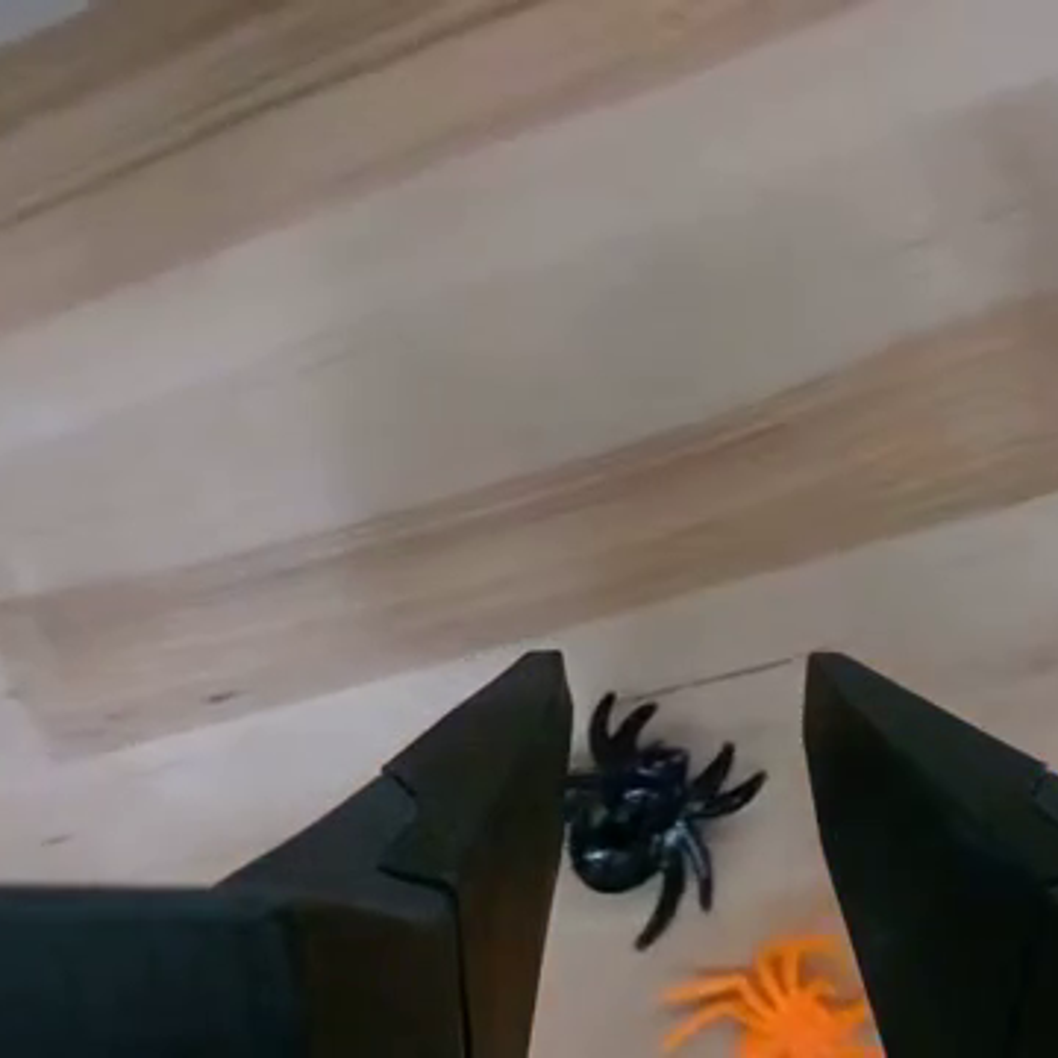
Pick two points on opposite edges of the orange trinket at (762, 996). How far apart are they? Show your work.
Physical size ≈ 2.3 cm
Endpoints: (668, 996), (841, 996)
Size in pixels = 841 − 668 = 173 px
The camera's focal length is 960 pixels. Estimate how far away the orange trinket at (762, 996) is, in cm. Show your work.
Distance = focal length × physical size / size in pixels = 960 × 2.3 / 173 = 12.8 cm
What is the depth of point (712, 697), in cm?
11.6
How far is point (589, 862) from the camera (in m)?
0.12
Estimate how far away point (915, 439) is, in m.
0.11
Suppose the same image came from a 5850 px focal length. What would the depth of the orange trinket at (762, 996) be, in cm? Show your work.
Distance = focal length × physical size / size in pixels = 5850 × 2.3 / 173 = 77.8 cm
